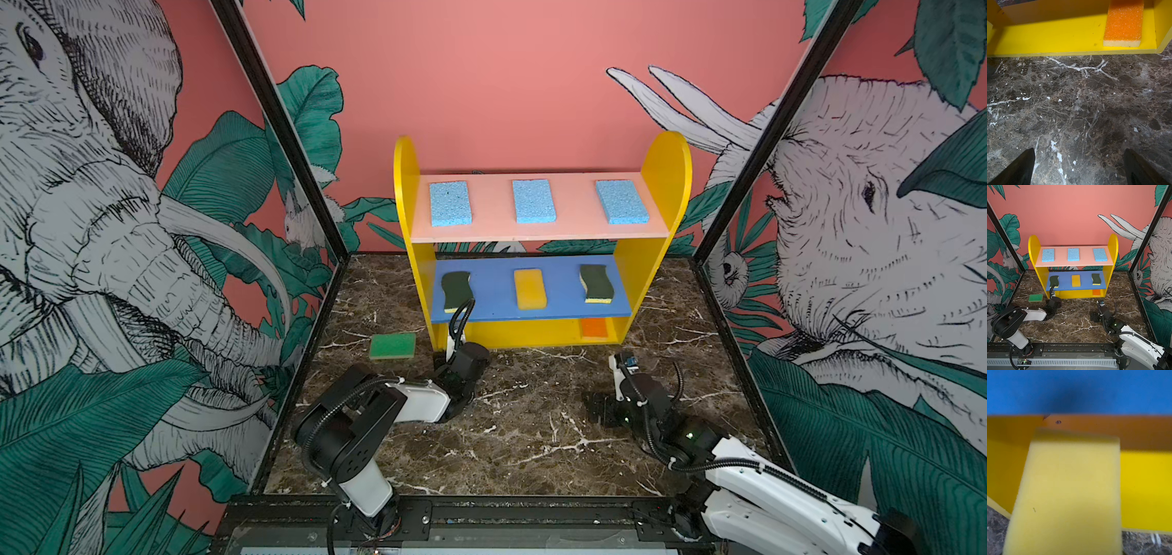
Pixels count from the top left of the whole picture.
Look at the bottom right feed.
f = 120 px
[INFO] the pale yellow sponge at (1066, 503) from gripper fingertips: 0.038 m
